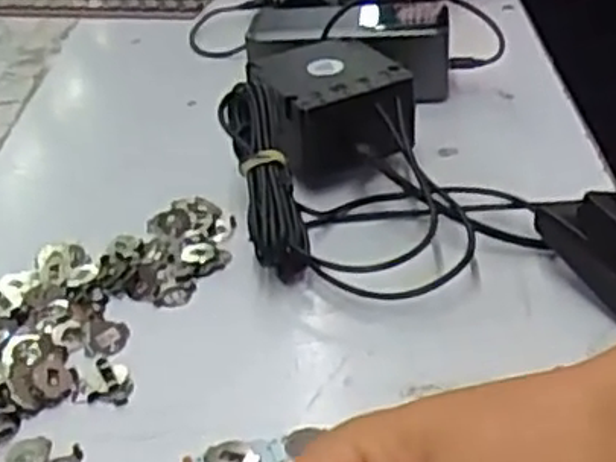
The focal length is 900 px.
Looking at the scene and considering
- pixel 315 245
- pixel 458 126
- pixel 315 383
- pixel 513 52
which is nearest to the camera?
pixel 315 383

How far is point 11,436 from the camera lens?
0.360 metres

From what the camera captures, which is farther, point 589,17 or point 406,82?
point 589,17

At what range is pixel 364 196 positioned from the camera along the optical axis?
1.656 ft

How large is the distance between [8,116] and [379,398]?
1.270 ft

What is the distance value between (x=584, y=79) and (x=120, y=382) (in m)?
0.684

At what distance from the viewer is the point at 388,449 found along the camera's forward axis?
224 millimetres

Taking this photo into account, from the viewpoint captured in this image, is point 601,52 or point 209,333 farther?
point 601,52

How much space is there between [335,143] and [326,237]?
0.170 ft

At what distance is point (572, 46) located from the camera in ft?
2.860

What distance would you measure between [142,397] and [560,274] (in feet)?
0.656

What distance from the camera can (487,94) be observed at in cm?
59.3

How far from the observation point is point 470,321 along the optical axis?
40.4 centimetres

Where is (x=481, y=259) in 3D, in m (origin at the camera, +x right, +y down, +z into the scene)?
(0.083, 0.014, 0.444)

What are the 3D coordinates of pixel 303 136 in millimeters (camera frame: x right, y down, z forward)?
(-3, -50, 481)

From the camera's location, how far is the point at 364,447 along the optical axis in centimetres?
22.5

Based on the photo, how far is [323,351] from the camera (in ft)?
1.297

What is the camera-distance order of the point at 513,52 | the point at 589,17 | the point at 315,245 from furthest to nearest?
the point at 589,17 → the point at 513,52 → the point at 315,245

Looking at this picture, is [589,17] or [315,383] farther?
[589,17]

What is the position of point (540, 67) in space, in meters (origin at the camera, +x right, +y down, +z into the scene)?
(0.155, -0.109, 0.618)

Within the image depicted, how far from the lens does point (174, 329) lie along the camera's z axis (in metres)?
0.416

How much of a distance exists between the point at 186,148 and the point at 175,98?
0.039 metres

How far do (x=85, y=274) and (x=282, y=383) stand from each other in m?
0.126
